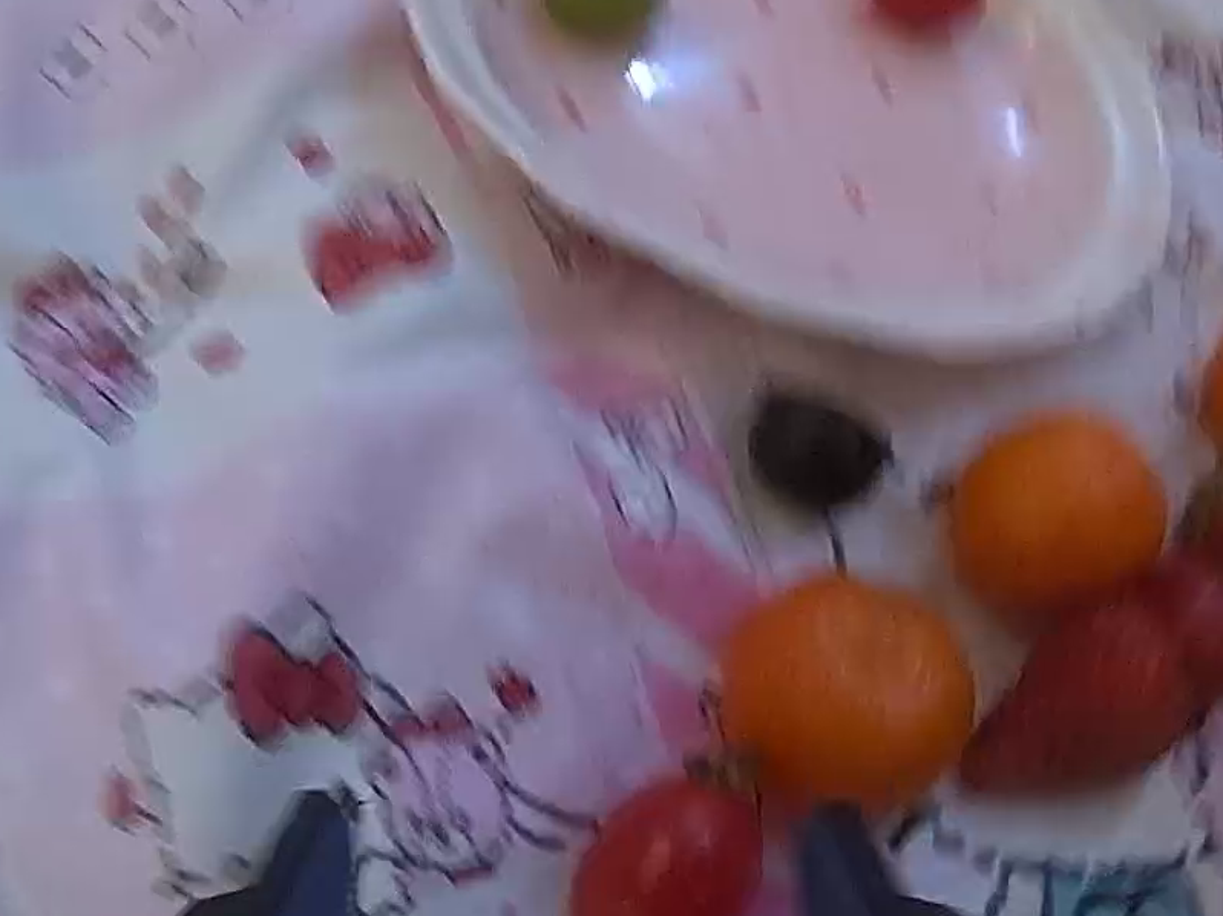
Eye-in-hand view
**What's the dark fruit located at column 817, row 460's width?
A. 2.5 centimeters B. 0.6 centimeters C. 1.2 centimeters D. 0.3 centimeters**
A

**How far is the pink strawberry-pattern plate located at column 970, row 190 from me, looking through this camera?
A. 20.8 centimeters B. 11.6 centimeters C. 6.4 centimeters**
A

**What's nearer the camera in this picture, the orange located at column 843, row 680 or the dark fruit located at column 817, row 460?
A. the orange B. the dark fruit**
A

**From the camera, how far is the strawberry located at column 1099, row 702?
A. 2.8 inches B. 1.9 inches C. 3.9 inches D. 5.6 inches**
D

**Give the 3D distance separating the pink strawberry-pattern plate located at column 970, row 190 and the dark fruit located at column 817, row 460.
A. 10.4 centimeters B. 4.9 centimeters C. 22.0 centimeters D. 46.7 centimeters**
A

